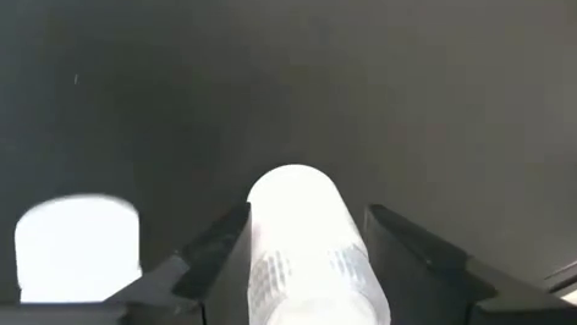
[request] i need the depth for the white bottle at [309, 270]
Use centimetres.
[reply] Approximately 8.3 cm
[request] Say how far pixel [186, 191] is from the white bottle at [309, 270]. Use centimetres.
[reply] Approximately 7.0 cm
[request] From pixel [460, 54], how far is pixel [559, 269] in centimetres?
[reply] Approximately 14.6 cm
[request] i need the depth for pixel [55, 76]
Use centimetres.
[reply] Approximately 11.2 cm
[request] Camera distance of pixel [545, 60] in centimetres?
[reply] Approximately 15.9 cm
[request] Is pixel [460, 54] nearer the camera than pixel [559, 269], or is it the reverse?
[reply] Pixel [460, 54]
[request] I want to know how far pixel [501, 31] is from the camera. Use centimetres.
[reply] Approximately 14.8 cm
